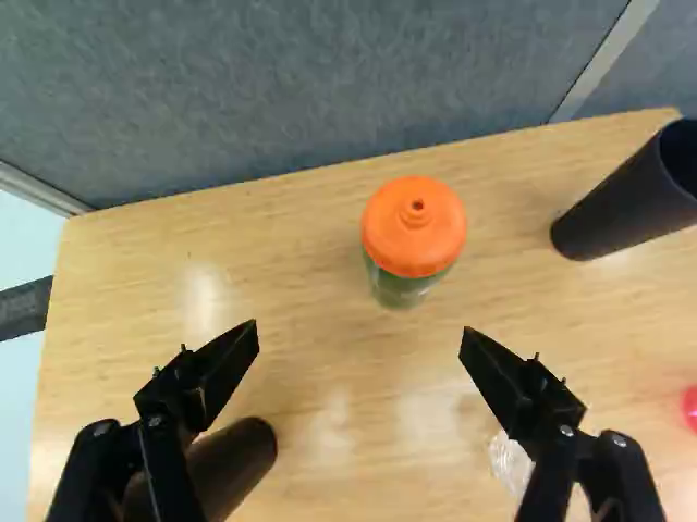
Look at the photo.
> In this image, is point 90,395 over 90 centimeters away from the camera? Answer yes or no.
no
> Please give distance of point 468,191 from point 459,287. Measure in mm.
Approximately 153 millimeters.
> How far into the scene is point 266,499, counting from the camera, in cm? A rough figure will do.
I'd estimate 31 centimeters.
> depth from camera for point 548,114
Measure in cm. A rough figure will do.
Looks like 43 centimeters.
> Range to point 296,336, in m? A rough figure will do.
It's about 0.36 meters away.
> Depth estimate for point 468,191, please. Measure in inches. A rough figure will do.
Roughly 16 inches from the viewpoint.
